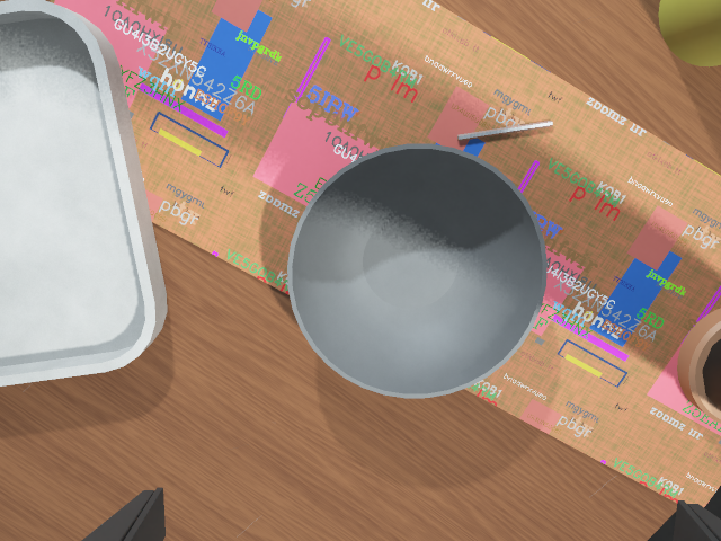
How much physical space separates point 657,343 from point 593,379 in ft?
0.176

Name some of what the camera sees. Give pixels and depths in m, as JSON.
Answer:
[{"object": "bowl", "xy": [417, 271], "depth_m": 0.458}]

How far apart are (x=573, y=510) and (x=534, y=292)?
202mm

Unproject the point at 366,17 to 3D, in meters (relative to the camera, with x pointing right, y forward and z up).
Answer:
(0.004, 0.427, 0.169)

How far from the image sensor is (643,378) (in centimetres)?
48.0

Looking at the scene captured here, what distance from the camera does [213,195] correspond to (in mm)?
449

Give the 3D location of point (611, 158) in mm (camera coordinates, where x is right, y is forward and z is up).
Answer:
(175, 448, 78)

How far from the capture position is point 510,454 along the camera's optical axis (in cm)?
49.4

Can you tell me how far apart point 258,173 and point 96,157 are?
111 mm

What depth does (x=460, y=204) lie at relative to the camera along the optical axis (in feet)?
1.446

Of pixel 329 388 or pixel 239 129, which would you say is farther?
pixel 329 388

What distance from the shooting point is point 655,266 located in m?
0.463

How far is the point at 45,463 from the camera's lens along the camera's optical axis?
1.608 feet

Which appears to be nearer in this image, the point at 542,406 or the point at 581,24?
the point at 581,24

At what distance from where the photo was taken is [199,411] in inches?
19.03

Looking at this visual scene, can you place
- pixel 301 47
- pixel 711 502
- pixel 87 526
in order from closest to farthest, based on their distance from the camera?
pixel 301 47 → pixel 87 526 → pixel 711 502

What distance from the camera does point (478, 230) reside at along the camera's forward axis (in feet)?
1.461

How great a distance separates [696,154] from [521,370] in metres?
0.196
